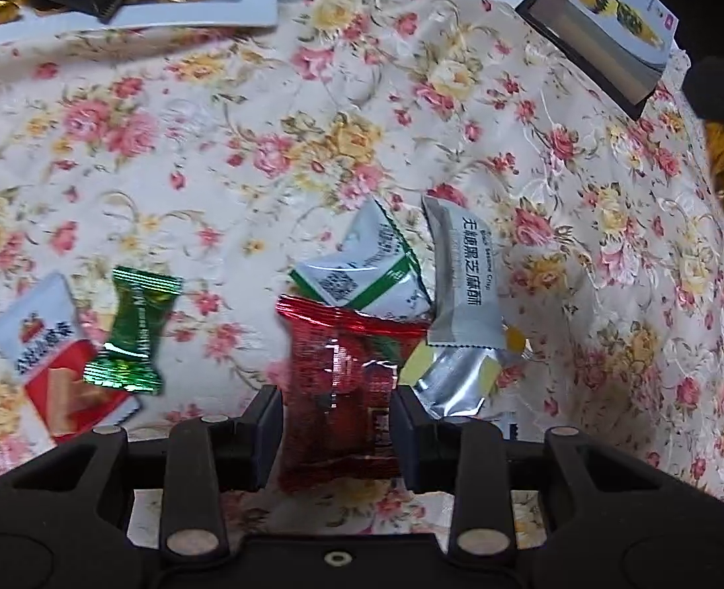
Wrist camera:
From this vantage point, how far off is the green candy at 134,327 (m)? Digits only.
0.193
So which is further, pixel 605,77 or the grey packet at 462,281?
pixel 605,77
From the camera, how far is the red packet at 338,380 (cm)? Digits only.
20.2
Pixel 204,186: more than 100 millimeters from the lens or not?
Yes
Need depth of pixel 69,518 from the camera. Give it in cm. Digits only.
5.8
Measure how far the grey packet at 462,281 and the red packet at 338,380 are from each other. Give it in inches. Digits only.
2.9
